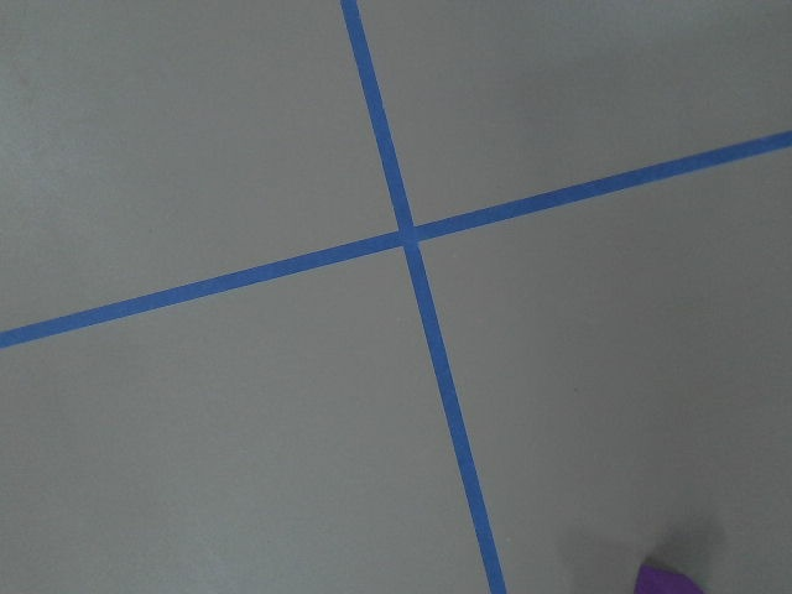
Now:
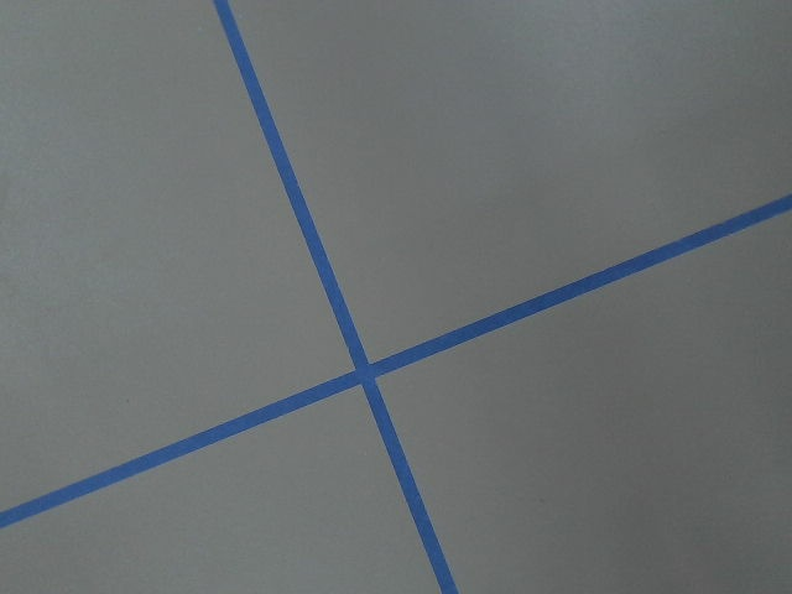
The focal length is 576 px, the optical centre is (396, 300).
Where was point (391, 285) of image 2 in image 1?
[449, 144]
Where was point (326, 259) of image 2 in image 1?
[381, 105]
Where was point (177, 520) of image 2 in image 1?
[192, 362]
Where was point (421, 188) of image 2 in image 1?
[496, 41]
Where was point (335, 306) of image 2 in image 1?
[386, 159]
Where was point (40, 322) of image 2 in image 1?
[60, 133]
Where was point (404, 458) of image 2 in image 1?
[438, 328]
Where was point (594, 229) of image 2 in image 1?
[676, 113]
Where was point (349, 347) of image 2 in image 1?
[395, 205]
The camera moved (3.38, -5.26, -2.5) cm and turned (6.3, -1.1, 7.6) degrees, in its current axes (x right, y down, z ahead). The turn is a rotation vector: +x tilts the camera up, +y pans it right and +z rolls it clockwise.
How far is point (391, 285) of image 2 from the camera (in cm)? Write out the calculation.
In image 1: (449, 144)
Lens distortion: small
Without the rotation = (449, 144) rotated by (-6.3, 1.1, -7.6) degrees = (442, 204)
Disparity in y = 204 - 285 = -81 px
Pixels from centre = 204 - 300 = -96 px
Depth = (focal length · move down - pixels from centre · move ahead) / disparity = (576 · (-5.26) - (-96) · (-2.5)) / (-81) = (-3029.76 - 240) / (-81) = -3269.76 / (-81) = 40.4 cm
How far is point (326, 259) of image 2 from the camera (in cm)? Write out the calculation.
In image 1: (381, 105)
Lens distortion: small
Without the rotation = (381, 105) rotated by (-6.3, 1.1, -7.6) degrees = (372, 176)
Disparity in y = 176 - 259 = -83 px
Pixels from centre = 176 - 300 = -124 px
Depth = (focal length · move down - pixels from centre · move ahead) / disparity = (576 · (-5.26) - (-124) · (-2.5)) / (-83) = (-3029.76 - 310) / (-83) = -3339.76 / (-83) = 40.2 cm
